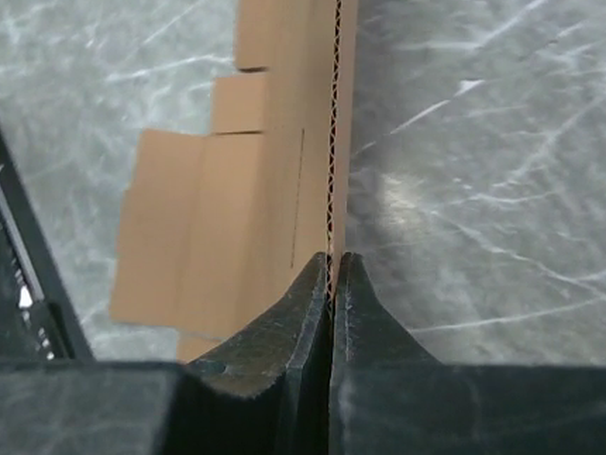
Q1. Please tell me the depth of point (126, 317) as seen from the camera. Use cm. Roughly is fine.
A1. 52

Q2. Range to point (502, 31), in cm? Roughly is fine.
A2. 49

Q3. How far off is point (124, 202) from whoever took this picture, in cm? Roughly is fine.
A3. 54

